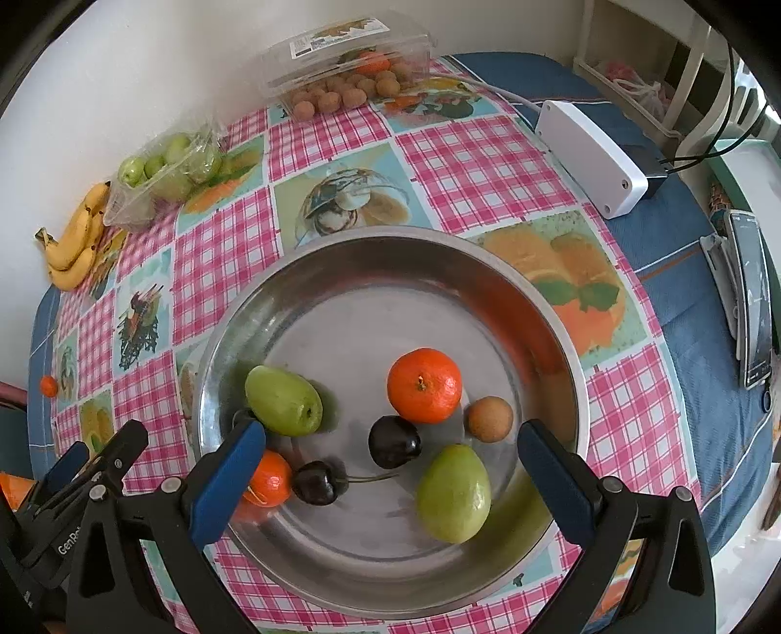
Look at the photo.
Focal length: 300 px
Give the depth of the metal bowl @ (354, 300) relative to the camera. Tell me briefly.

193 millimetres from the camera.

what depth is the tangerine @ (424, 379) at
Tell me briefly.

142 millimetres from the camera.

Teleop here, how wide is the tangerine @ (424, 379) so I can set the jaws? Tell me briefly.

38 millimetres wide.

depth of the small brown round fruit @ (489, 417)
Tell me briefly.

Roughly 147 millimetres.

